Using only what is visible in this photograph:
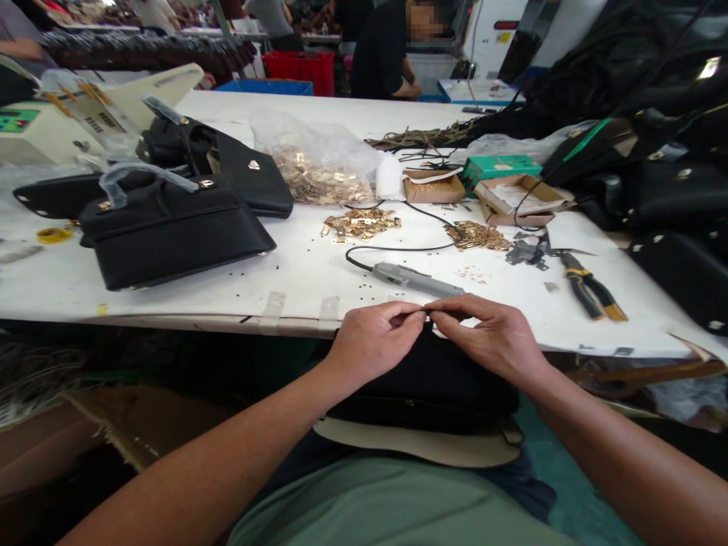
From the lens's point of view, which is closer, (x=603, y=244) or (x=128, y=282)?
(x=128, y=282)

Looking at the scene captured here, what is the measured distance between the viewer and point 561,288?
44.1cm

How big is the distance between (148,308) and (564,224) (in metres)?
0.884

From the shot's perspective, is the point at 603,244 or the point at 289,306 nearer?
the point at 289,306

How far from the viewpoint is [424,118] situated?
940mm

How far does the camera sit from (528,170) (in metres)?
0.550

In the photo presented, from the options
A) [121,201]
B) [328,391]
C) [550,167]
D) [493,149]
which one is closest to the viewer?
[328,391]

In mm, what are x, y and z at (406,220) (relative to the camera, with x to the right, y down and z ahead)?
(103, -165, 561)

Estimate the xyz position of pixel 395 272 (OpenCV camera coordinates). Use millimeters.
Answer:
(56, -2, 420)

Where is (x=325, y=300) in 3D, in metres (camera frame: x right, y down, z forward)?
(-0.067, 0.064, 0.419)

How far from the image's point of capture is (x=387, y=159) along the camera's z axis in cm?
61.7

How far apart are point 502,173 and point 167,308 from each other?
779 mm

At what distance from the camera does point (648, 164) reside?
494mm

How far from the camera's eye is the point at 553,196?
525mm

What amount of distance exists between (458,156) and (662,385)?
1102mm

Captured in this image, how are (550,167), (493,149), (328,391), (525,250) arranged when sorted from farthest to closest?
(493,149)
(550,167)
(525,250)
(328,391)

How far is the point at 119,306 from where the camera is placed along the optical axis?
40.6 cm

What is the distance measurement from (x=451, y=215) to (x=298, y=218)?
37.6 cm

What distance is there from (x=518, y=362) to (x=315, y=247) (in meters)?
0.417

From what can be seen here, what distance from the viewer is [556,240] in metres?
0.522

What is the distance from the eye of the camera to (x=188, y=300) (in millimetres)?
416

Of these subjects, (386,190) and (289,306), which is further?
(386,190)

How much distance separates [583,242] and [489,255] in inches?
9.37
